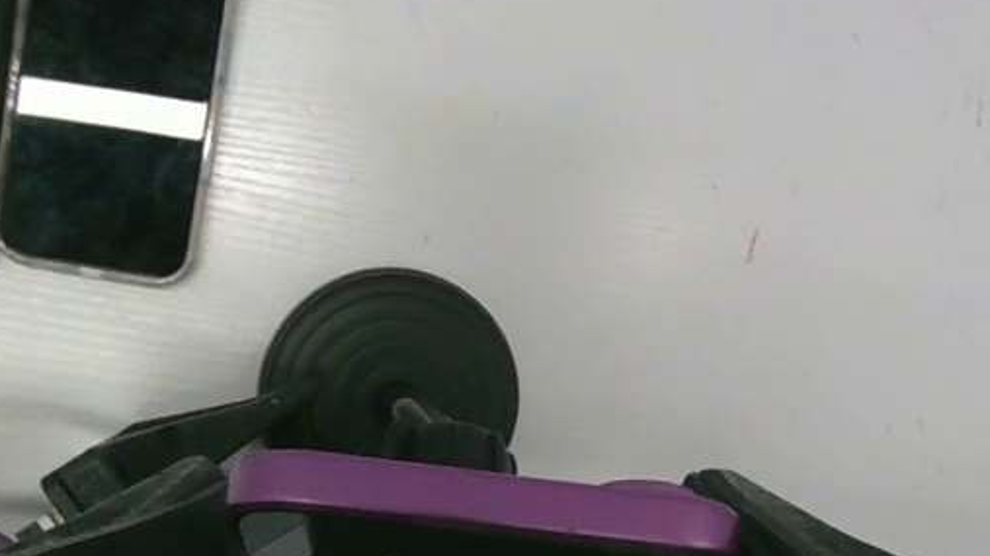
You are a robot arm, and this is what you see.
Question: Is the phone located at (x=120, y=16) positioned on the right or on the left of the purple case located at (x=643, y=514), as seen in the image?
A. left B. right
Answer: A

Question: i need to know: does the purple case located at (x=643, y=514) go farther from the camera or closer to the camera when it's moved to the phone?
A. farther B. closer
Answer: A

Question: If you start at the purple case located at (x=643, y=514) and move toward the phone in the picture, do you go down or up?
A. up B. down
Answer: A

